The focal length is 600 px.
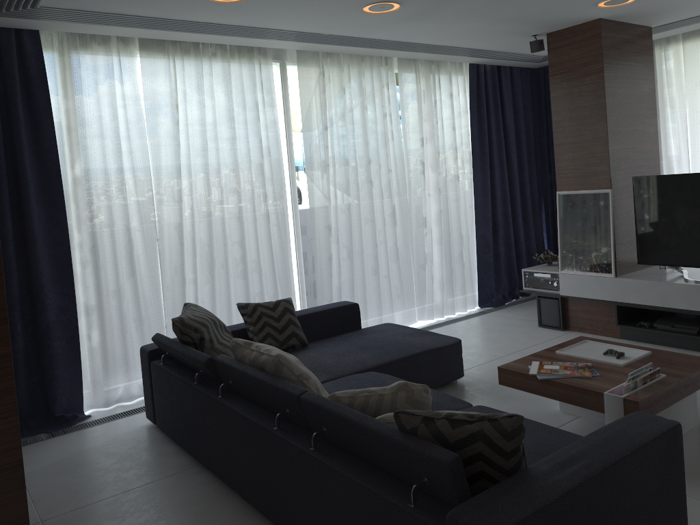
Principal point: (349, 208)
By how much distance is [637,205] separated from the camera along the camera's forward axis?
188 inches

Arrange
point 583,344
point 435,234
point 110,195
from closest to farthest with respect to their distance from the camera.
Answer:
point 583,344
point 110,195
point 435,234

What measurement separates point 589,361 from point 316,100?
9.96 ft

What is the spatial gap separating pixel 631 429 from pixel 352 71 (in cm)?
404

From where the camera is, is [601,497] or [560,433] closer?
[601,497]

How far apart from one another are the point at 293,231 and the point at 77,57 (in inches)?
83.7

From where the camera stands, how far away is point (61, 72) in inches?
160

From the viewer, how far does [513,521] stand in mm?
1577

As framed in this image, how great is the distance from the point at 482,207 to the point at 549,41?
6.23 feet

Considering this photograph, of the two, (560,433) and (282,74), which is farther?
(282,74)

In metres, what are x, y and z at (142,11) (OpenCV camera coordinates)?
(-1.25, -1.19, 3.64)

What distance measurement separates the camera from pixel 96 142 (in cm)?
418

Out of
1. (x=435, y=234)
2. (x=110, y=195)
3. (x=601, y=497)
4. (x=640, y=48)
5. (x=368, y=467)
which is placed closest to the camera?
(x=601, y=497)

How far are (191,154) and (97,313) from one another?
4.34 feet

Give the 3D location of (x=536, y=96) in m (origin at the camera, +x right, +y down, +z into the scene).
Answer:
(2.14, -1.28, 6.91)

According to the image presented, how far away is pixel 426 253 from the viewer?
5835mm

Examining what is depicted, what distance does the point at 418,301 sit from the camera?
5.83 meters

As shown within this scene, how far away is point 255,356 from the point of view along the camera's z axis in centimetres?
279

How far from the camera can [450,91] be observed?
6071 mm

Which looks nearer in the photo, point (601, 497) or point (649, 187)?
point (601, 497)

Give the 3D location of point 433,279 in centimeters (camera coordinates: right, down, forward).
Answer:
(81, 70, 592)

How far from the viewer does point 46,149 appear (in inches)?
154

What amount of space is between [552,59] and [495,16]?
0.96 m
